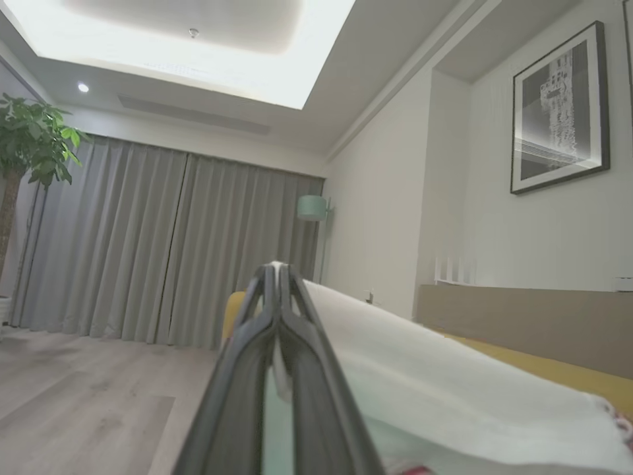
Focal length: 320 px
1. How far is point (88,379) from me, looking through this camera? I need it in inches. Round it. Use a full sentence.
Point (88,379) lies at roughly 71 inches from the camera.
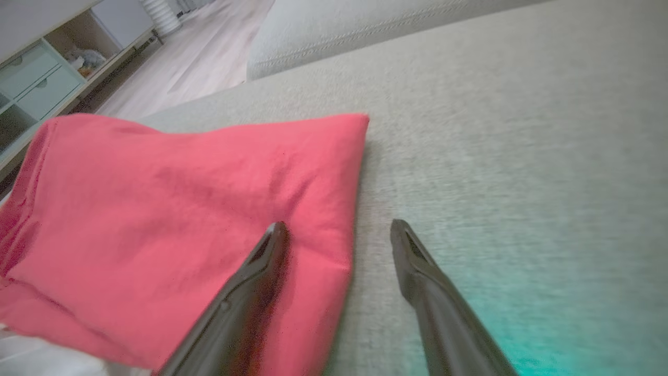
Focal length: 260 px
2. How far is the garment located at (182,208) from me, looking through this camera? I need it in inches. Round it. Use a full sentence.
The garment located at (182,208) lies at roughly 5 inches from the camera.
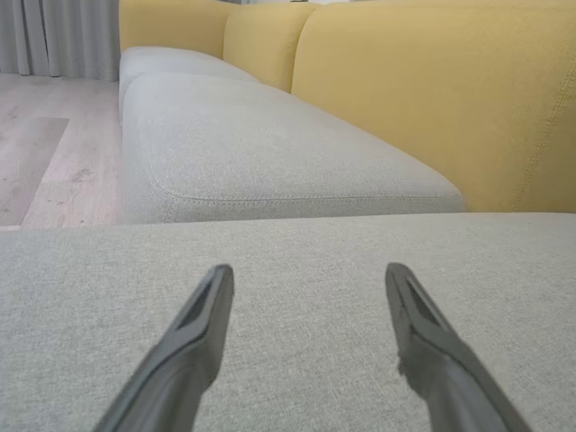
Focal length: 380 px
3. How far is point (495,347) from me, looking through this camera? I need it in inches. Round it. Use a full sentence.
Point (495,347) lies at roughly 8 inches from the camera.
